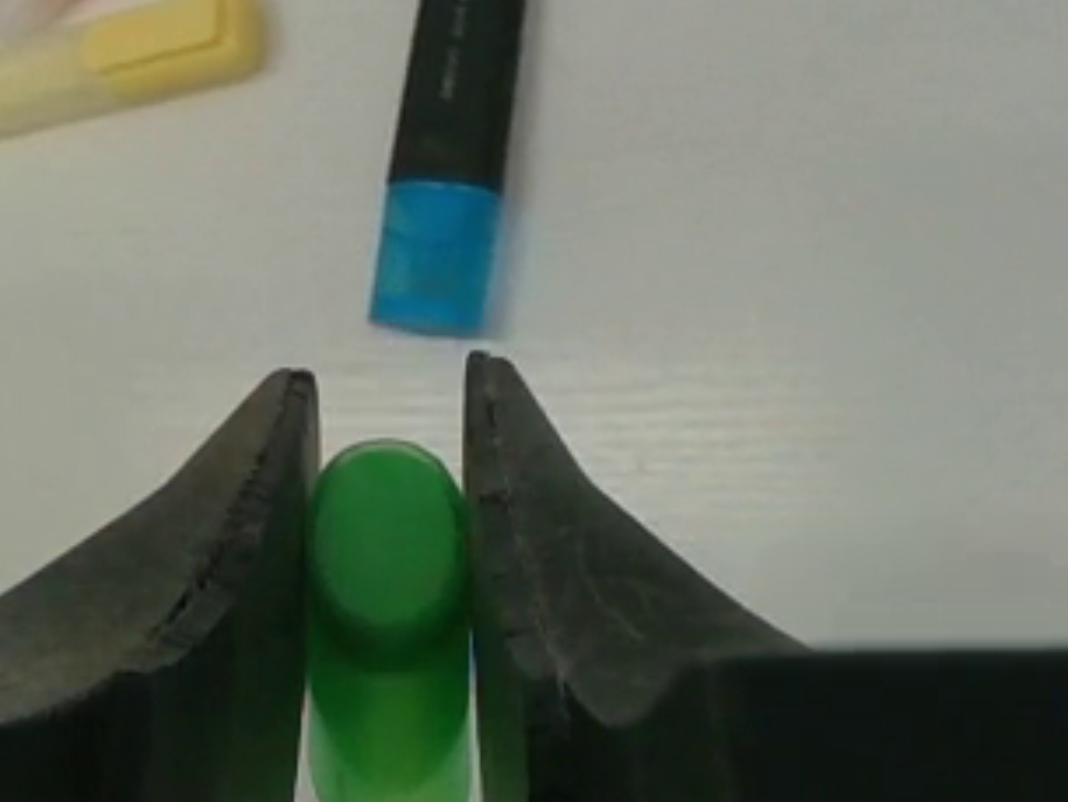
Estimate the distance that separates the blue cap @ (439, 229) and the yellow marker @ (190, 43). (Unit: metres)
0.086 metres

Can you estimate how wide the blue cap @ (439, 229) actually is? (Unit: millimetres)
26 millimetres

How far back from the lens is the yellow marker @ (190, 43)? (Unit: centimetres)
34.2 centimetres

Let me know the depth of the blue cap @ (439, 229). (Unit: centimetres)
30.4 centimetres

